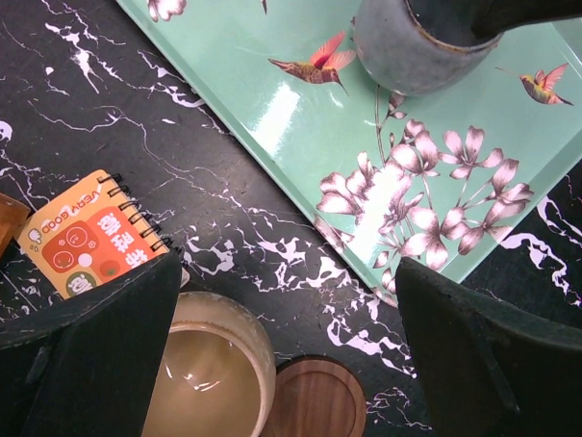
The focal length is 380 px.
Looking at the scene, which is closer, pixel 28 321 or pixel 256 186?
pixel 28 321

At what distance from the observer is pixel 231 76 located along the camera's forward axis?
29.9cm

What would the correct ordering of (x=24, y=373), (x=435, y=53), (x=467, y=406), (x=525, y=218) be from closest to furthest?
1. (x=24, y=373)
2. (x=467, y=406)
3. (x=435, y=53)
4. (x=525, y=218)

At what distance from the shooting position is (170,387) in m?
0.28

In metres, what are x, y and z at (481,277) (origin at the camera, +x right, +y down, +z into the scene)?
(0.168, 0.052, 0.332)

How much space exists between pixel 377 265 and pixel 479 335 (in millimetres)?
234

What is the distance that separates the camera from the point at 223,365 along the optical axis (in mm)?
286

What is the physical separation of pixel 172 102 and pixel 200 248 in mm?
117

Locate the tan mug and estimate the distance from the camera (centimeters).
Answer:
(206, 372), 28.4 centimeters

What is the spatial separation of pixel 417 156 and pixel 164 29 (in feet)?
0.75

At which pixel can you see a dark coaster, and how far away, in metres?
(316, 406), 0.300 metres

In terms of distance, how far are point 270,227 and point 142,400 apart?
199mm

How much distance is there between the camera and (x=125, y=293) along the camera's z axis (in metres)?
0.10

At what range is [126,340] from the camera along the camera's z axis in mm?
103

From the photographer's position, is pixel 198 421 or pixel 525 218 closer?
pixel 198 421

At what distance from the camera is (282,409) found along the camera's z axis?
29.6cm

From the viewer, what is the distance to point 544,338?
70 mm

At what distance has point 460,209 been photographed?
0.33 m

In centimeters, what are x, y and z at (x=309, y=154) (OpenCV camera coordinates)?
(1.5, -5.2, 30.6)
